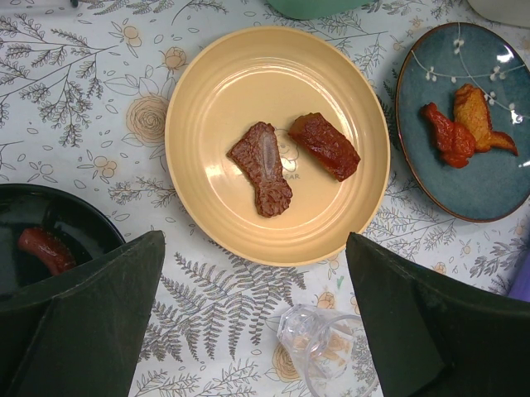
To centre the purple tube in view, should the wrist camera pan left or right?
Right.
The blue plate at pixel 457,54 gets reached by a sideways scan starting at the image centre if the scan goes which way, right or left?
Right.
